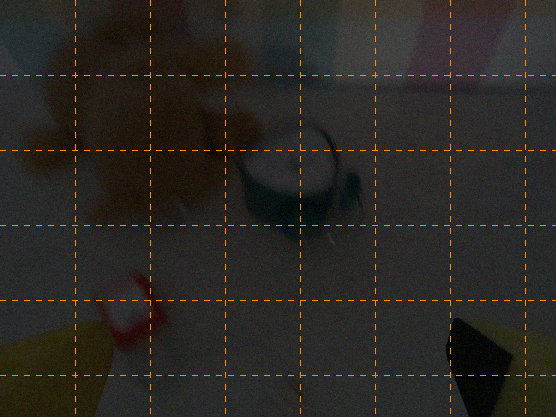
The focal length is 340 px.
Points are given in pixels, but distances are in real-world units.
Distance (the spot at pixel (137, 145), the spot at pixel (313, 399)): 22 cm.
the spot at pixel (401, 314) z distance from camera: 26 cm.
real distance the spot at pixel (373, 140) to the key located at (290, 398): 26 cm.
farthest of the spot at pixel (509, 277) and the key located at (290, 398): The spot at pixel (509, 277).
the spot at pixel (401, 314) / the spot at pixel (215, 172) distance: 21 cm.
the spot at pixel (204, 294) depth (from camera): 28 cm.
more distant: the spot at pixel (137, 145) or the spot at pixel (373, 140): The spot at pixel (373, 140).
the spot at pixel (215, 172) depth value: 33 cm.
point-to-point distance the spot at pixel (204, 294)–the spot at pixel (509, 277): 24 cm.
